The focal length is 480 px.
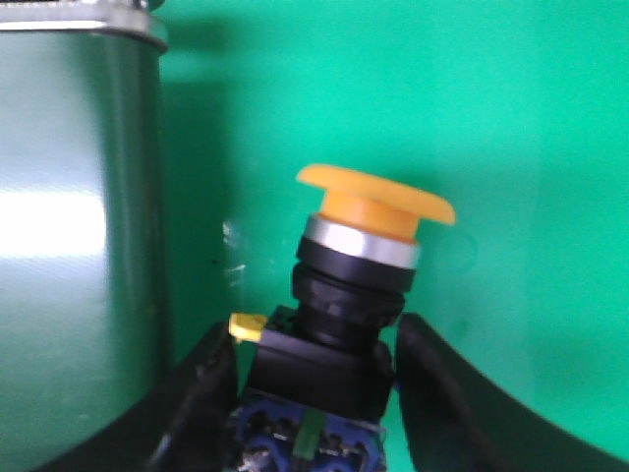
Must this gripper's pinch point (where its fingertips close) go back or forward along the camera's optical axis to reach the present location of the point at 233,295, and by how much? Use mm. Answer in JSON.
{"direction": "forward", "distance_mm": 56}

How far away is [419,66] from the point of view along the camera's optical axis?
0.178 metres

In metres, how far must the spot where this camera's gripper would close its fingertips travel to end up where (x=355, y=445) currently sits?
0.024

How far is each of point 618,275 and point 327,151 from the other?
11.9 cm

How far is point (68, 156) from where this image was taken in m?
0.108

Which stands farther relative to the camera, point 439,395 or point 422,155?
point 422,155

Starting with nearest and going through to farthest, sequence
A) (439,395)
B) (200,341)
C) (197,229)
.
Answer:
1. (439,395)
2. (200,341)
3. (197,229)

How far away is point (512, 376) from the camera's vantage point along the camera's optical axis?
0.181m

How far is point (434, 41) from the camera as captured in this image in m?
0.178

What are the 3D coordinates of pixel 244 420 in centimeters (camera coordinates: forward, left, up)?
(7.4, 1.0, -3.0)

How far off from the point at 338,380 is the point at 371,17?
13.4cm

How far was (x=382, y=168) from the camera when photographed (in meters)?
0.177

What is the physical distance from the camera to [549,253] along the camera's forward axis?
0.597ft

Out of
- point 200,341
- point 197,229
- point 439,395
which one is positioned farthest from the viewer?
point 197,229

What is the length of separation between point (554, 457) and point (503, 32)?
16.0 centimetres

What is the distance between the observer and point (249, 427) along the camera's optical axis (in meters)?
0.072

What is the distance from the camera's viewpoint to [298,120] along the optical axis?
17.5 centimetres

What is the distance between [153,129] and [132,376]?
0.058 metres

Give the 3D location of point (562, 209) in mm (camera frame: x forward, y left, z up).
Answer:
(182, -94, 5)

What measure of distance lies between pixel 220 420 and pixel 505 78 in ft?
0.526

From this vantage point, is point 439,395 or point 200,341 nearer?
point 439,395

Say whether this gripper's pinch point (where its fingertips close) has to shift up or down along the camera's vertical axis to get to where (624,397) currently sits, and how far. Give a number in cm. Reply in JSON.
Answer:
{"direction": "down", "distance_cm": 3.4}

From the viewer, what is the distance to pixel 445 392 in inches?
3.20

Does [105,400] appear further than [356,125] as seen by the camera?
No

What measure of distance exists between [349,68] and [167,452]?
144 millimetres

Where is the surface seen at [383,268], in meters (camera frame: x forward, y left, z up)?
(0.101, -0.015, -0.009)

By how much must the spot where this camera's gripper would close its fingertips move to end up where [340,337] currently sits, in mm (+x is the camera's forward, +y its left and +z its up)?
(-16, -3, 8)
